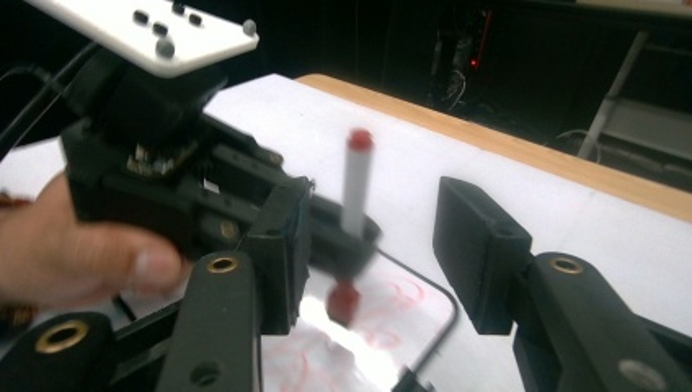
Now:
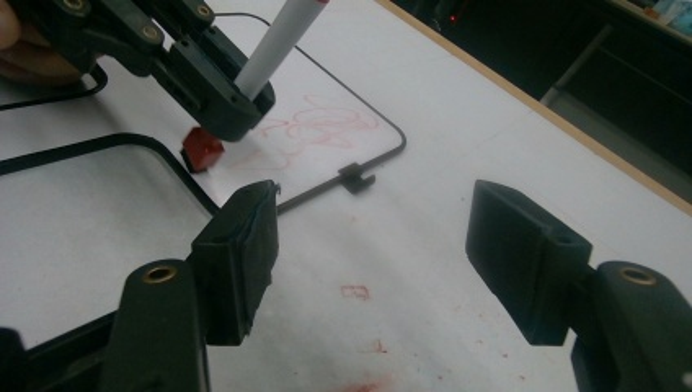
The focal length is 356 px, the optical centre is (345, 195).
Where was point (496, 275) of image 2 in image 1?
on the gripper
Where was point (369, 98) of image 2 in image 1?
[406, 253]
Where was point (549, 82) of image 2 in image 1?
[599, 95]
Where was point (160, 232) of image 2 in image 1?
out of view
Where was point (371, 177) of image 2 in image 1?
[428, 384]
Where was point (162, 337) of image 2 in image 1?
on the gripper
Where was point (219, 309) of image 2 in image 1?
on the gripper
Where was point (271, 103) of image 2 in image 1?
moved
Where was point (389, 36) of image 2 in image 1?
[411, 155]
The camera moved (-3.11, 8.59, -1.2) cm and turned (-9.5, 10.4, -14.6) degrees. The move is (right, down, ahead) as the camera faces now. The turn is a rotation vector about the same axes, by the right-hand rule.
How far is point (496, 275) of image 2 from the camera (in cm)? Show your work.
Match in image 1: it moves with the camera, so can't triangulate
Estimated depth ≈ 9.0 cm
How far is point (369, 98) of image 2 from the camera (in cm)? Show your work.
Match in image 1: (406, 253)
Lens distortion: small
Corrected for the turn = (406, 253) rotated by (9.5, -10.4, 14.6) degrees = (332, 199)
Parallax in y = 199 - 98 = 101 px
Pixels from centre = 199 - 195 = 4 px
Depth = (focal length × move down - pixels from centre × move ahead) / parallax = (356 × 8.59 - 4 × (-1.2)) / 101 = (3058.04 - (-4.8)) / 101 = 3062.84 / 101 = 30.3 cm
